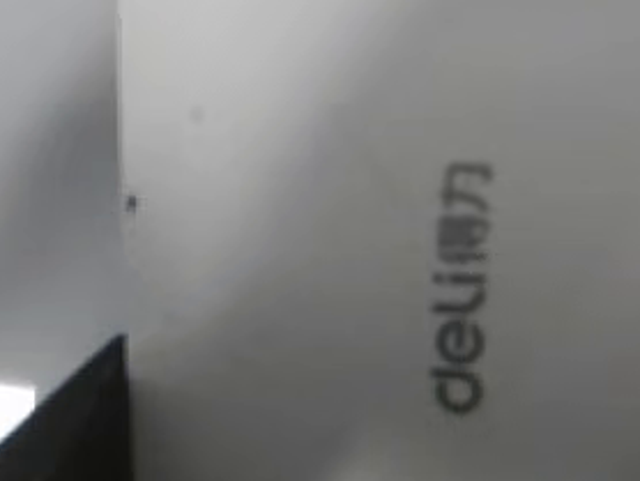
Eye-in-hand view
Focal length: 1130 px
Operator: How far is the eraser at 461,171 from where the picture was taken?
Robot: 0.098 metres
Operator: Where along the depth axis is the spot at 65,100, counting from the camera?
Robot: 0.138 metres
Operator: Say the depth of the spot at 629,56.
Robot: 0.094 metres
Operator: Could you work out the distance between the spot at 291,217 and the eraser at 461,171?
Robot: 0.016 metres
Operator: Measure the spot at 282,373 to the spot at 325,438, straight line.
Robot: 0.007 metres
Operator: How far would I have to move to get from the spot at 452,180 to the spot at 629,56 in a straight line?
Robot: 0.019 metres
